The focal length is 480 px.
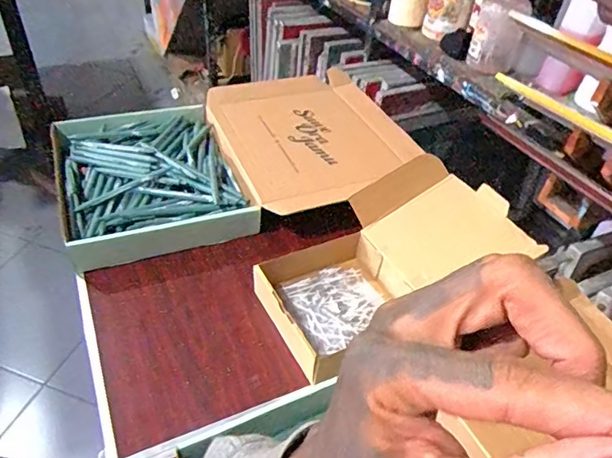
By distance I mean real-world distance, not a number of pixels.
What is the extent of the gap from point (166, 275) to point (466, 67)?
2.429ft

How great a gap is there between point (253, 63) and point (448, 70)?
91.3 cm

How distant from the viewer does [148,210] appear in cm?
65.9

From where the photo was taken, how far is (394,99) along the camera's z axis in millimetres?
1157

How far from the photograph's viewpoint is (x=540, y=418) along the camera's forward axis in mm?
134

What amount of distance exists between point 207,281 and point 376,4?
0.86 metres

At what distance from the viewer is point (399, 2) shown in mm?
1143

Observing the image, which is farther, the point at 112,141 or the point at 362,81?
the point at 362,81

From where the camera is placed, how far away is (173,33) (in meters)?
2.19

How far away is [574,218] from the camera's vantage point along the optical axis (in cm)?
75.0

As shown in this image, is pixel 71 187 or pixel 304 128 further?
pixel 304 128

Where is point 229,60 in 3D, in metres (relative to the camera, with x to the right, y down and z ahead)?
(-0.320, -0.710, 2.026)

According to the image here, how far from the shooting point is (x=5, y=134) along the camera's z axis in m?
1.52

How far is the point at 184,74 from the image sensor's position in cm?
230.3

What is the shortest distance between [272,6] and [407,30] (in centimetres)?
58.5

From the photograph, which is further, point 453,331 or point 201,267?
point 201,267

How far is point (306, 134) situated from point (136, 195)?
0.29 metres

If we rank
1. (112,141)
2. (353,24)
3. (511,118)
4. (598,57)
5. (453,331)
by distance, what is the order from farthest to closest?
(353,24) → (511,118) → (112,141) → (598,57) → (453,331)

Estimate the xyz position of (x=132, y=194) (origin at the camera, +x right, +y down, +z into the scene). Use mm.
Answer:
(-243, -49, 677)

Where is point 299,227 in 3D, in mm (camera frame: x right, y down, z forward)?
(-9, -2, 689)

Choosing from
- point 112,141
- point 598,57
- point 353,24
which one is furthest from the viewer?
point 353,24

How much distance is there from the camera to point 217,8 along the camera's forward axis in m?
1.84

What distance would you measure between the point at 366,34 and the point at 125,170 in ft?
2.53
